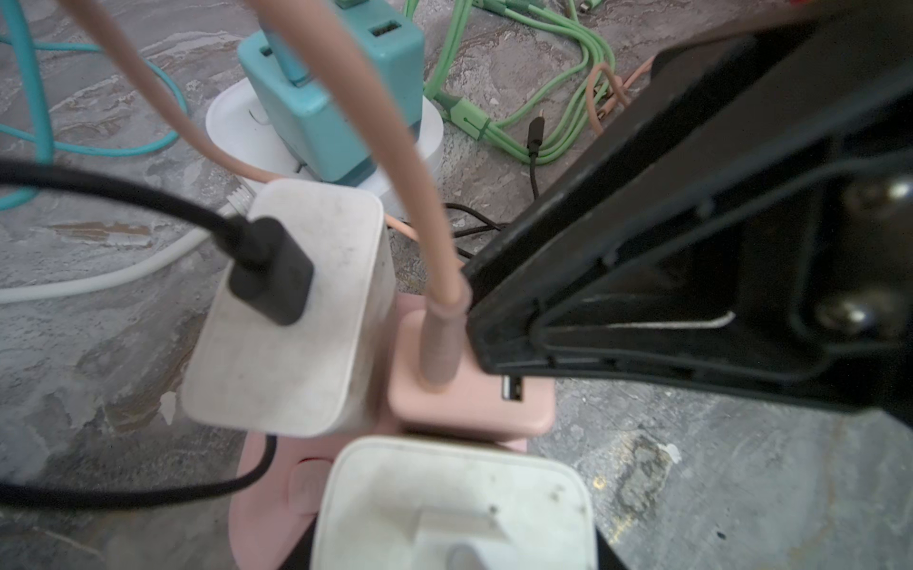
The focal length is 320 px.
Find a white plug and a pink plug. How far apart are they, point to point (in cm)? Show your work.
White plug: pixel (454, 493), depth: about 5.5 cm
Pink plug: pixel (470, 399), depth: about 7.4 cm
Gap in the image plane: about 1.0 cm
Depth gap = 7.4 - 5.5 = 1.9 cm
Straight-line distance = sqrt(gap in the image plane^2 + depth gap^2) = sqrt(1.0^2 + 1.9^2) = 2.1 cm
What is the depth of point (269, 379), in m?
0.06
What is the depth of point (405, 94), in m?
0.13
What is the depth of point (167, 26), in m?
0.21
